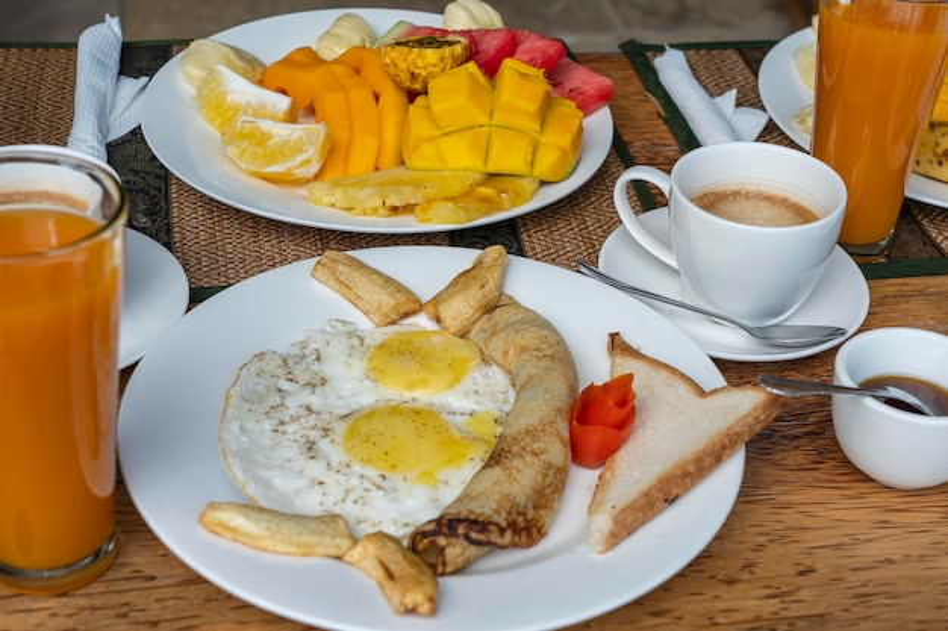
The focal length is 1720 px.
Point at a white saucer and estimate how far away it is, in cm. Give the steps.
Location: (730, 341)
Edge pixels: (600, 265), (860, 323)
Size in pixels = √((860 - 600)² + (323 - 265)²) = 266 px
True size ≈ 13.8 cm
Depth = focal length · true size / size in pixels = 1720 · 13.8 / 266 = 89.2 cm
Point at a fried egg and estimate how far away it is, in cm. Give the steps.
Location: (365, 424)
Edge pixels: (220, 442), (511, 406)
Size in pixels = √((511 - 220)² + (442 - 406)²) = 293 px
True size ≈ 12.9 cm
Depth = focal length · true size / size in pixels = 1720 · 12.9 / 293 = 75.7 cm
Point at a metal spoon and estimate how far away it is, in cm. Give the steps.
Location: (759, 333)
Edge pixels: (577, 267), (844, 333)
Size in pixels = √((844 - 577)² + (333 - 267)²) = 275 px
True size ≈ 13.5 cm
Depth = focal length · true size / size in pixels = 1720 · 13.5 / 275 = 84.4 cm
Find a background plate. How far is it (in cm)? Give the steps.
Location: (277, 200)
Edge pixels: (146, 114), (595, 168)
Size in pixels = √((595 - 146)² + (168 - 114)²) = 452 px
True size ≈ 26.1 cm
Depth = focal length · true size / size in pixels = 1720 · 26.1 / 452 = 99.3 cm
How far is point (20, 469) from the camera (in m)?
0.662
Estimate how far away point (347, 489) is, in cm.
72.7
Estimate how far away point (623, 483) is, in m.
0.725
